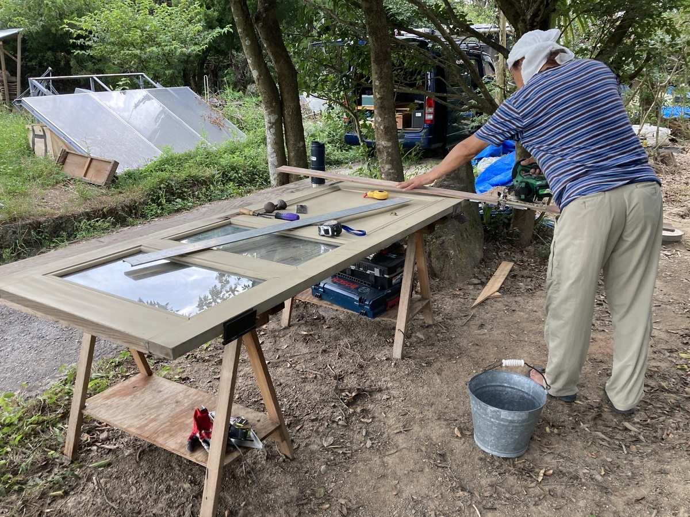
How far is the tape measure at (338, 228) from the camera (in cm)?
239.2
